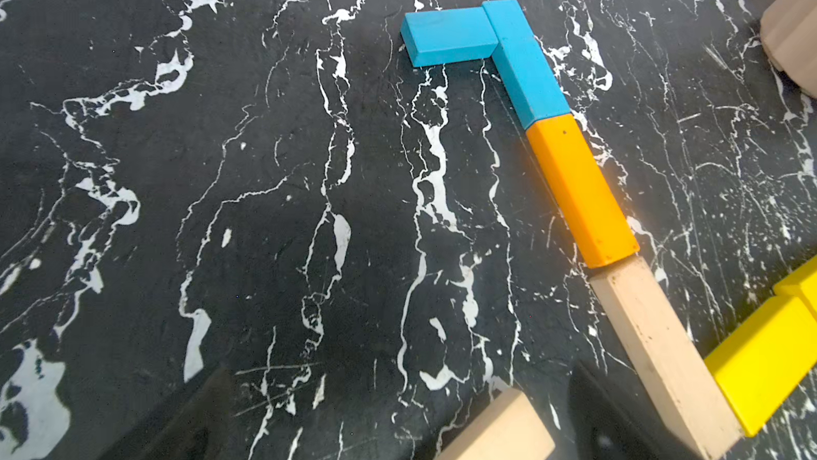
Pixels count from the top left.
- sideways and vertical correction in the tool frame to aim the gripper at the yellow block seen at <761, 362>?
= 0.192m to the right, 0.076m down
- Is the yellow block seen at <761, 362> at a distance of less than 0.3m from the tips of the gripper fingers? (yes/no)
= yes
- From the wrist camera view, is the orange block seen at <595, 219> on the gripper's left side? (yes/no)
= no
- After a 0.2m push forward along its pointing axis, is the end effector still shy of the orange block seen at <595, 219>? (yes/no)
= no
